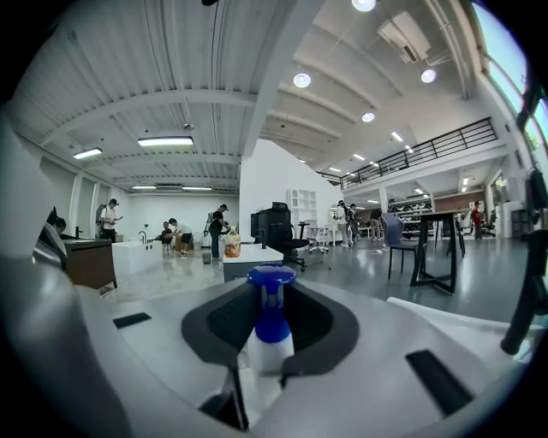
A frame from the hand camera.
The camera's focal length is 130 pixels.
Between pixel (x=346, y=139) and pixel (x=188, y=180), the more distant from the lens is pixel (x=346, y=139).
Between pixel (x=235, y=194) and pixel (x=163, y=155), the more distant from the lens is pixel (x=235, y=194).
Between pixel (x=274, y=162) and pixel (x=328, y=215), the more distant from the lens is pixel (x=328, y=215).
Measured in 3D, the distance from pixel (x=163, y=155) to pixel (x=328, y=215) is 5.54 m.
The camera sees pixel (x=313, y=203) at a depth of 4.27 m.
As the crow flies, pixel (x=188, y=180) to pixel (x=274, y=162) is 3.31 m.
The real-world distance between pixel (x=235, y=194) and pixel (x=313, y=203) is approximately 3.38 m.
